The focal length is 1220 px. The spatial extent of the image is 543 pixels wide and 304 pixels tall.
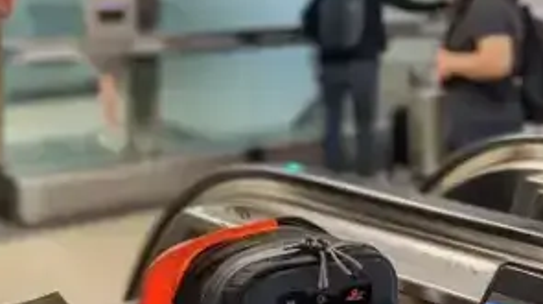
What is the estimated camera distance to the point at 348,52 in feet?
25.5

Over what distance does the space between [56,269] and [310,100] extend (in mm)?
3439

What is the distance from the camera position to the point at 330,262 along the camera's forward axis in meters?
1.62

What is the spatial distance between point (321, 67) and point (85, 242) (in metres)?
2.10

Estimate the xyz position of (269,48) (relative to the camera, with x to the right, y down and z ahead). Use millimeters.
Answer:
(-13, -736, 8744)

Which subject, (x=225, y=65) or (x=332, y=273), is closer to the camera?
(x=332, y=273)

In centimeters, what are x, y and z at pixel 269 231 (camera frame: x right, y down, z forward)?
(0, 11, 174)

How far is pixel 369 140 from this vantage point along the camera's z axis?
8.12 metres

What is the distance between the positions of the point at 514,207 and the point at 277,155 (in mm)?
5373

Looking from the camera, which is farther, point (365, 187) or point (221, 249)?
point (365, 187)

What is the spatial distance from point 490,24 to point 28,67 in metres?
2.94

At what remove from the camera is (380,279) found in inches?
65.2

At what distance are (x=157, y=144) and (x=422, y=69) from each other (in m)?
2.13

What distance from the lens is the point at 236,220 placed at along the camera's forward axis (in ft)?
9.22

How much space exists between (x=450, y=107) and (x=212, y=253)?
449cm

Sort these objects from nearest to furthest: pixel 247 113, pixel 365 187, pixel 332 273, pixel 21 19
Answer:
pixel 332 273
pixel 365 187
pixel 21 19
pixel 247 113

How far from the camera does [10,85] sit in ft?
23.7

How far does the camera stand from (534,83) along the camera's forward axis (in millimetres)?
6074

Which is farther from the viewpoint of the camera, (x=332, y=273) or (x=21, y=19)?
(x=21, y=19)

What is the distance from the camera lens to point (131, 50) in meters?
7.77

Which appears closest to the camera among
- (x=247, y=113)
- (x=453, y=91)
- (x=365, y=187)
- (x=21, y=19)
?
(x=365, y=187)

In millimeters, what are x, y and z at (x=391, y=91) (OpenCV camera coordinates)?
(852, -437, 8854)

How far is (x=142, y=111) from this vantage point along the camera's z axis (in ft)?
26.5
